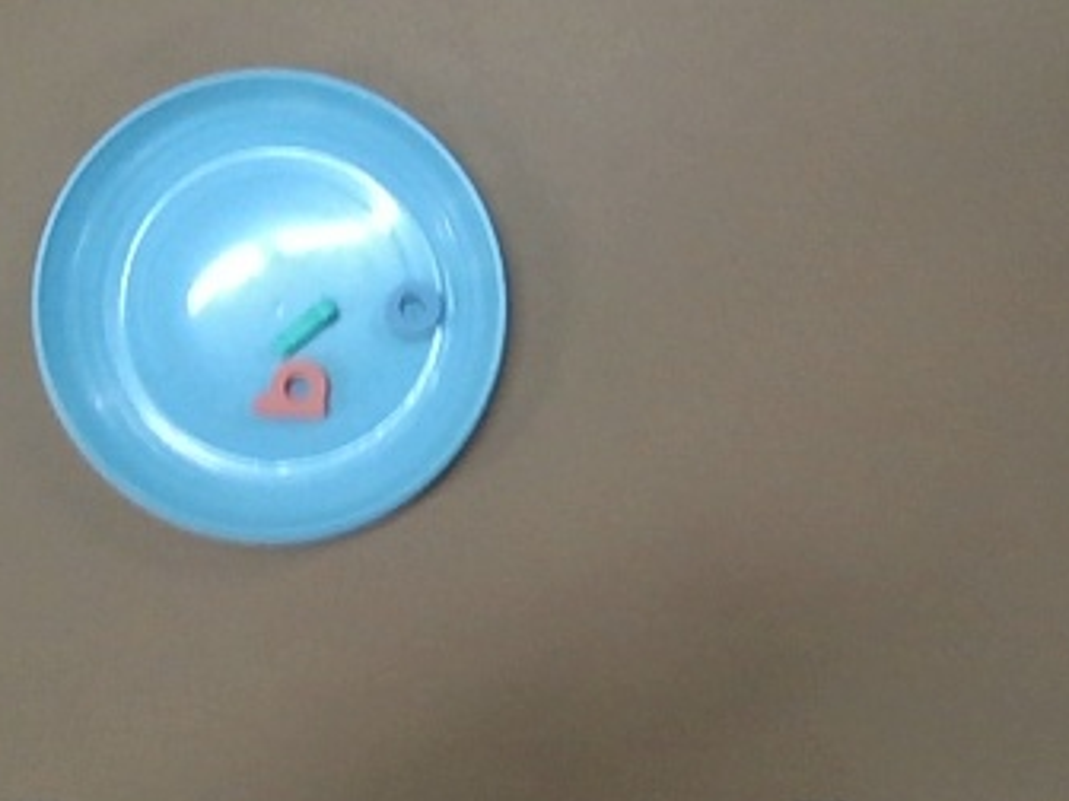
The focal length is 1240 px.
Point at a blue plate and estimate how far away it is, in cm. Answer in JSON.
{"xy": [256, 201], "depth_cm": 53.6}
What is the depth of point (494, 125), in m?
0.542
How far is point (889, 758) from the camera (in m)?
0.550
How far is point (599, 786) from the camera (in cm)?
54.7
